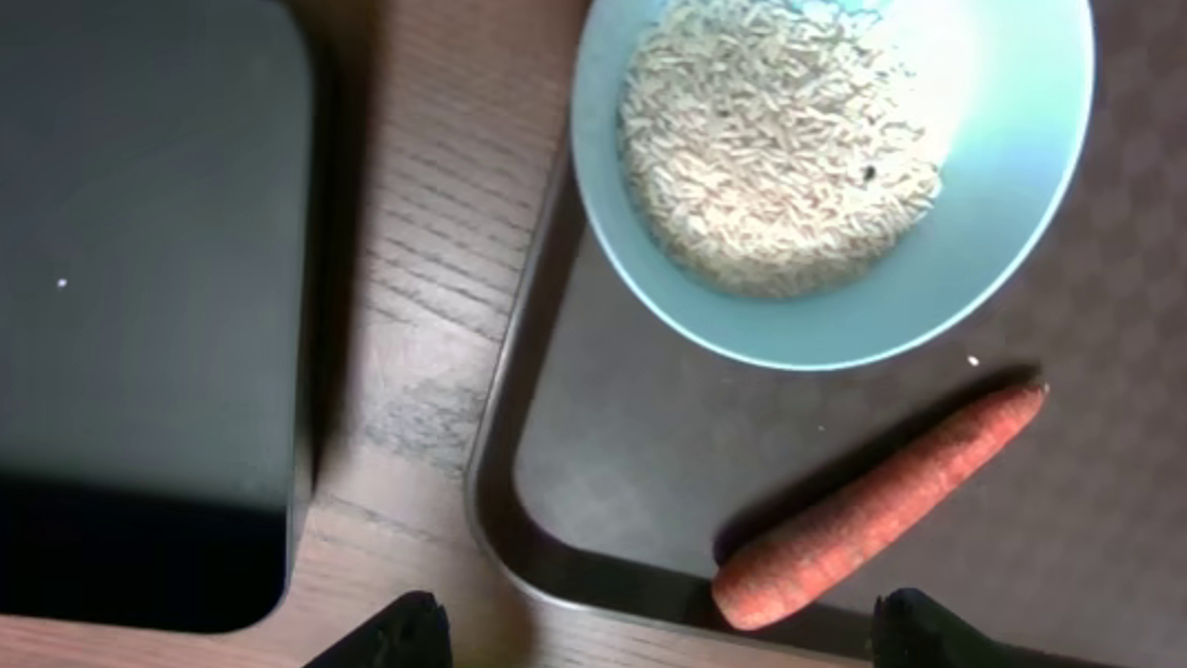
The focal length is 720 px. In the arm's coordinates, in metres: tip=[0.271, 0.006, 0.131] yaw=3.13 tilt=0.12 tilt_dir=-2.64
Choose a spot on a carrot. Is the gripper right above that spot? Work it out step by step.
Carrot: pixel (790, 564)
Spot straight below the gripper: (604, 308)
Offset right in the picture ≈ 0.060 m
Offset up in the picture ≈ -0.083 m
Picture right, in the arm's axes = (cos(yaw), sin(yaw)) = (cos(3.13), sin(3.13)) = (-1.000, 0.012)
Picture up, in the arm's axes = (-sin(yaw), cos(yaw)) = (-0.012, -1.000)
Move = offset right * picture right + offset up * picture up = 0.060 * (-1.000, 0.012) + (-0.083) * (-0.012, -1.000) = (-0.059, 0.084) m
Goal = tip + move = (0.271, 0.006) + (-0.059, 0.084) = (0.212, 0.090) m
Distance to move = sqrt((-0.059)^2 + 0.084^2) = 0.103 m
Lined up (within 0.02 m)? 0.103 >= 0.02, so no
